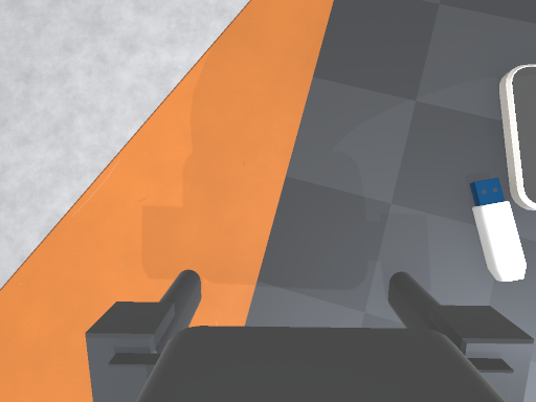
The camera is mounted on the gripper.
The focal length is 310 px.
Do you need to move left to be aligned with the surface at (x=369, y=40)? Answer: no
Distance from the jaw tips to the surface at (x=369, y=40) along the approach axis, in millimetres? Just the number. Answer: 41
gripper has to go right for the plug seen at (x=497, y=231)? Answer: yes
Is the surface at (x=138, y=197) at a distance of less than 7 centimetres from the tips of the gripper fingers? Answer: no
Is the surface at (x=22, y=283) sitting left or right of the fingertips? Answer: left
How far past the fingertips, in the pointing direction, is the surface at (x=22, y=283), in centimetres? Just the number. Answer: 1.1
